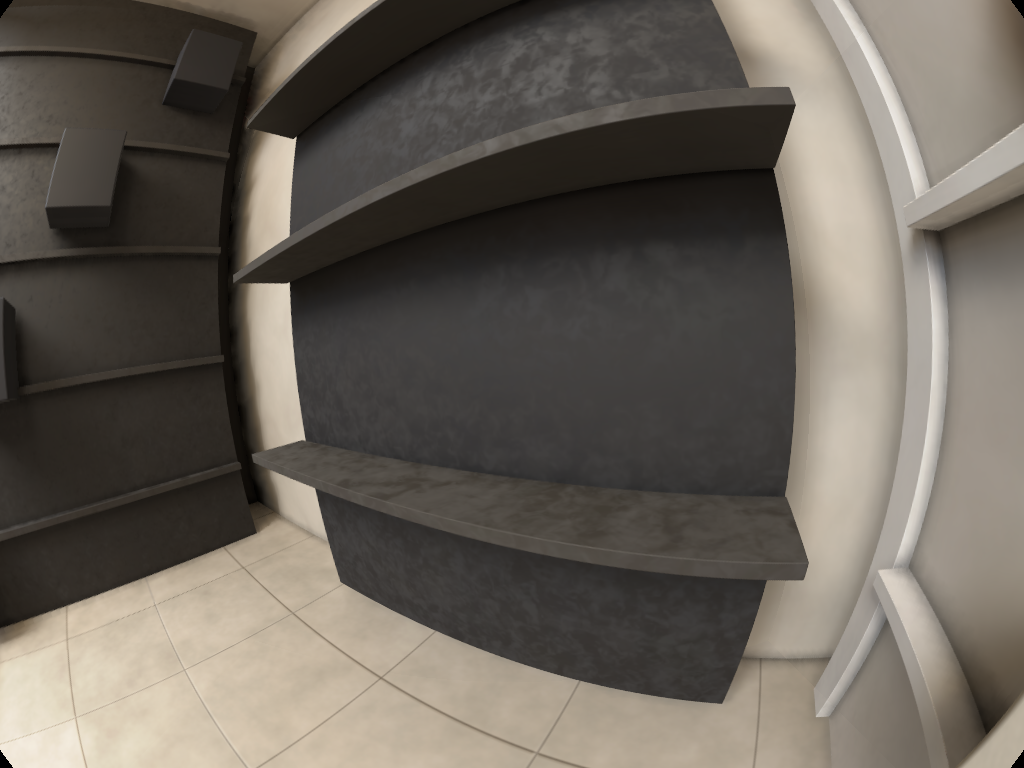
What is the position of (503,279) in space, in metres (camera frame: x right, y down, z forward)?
(-0.015, -0.179, 0.633)

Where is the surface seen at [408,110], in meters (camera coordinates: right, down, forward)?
(-0.235, -0.621, 0.684)

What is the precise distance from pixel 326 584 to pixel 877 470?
166.4 centimetres

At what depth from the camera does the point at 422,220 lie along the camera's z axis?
62.9cm

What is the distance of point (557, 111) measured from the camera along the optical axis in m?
0.533

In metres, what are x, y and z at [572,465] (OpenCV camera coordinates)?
(0.101, 0.136, 0.620)

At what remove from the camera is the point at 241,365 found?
1691 mm

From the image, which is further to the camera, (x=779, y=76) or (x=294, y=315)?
(x=294, y=315)

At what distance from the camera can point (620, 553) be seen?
39.6cm

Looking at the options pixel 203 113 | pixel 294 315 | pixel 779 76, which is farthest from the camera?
pixel 203 113

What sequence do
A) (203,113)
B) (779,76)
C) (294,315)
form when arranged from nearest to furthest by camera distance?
(779,76)
(294,315)
(203,113)

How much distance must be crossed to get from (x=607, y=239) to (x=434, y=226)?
34.5 cm

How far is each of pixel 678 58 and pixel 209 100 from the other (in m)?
1.963

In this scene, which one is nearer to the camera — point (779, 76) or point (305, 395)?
point (779, 76)

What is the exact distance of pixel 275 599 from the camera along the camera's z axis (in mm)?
1016

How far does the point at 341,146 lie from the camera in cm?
80.5

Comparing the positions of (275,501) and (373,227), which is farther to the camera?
(275,501)

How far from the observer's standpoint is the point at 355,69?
662 mm

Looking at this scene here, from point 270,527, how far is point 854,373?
2278 millimetres

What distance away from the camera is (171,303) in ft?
3.741

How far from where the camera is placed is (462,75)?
60.6 centimetres

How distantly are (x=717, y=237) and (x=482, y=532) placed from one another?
52.8cm

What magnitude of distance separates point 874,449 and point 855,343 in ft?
0.719
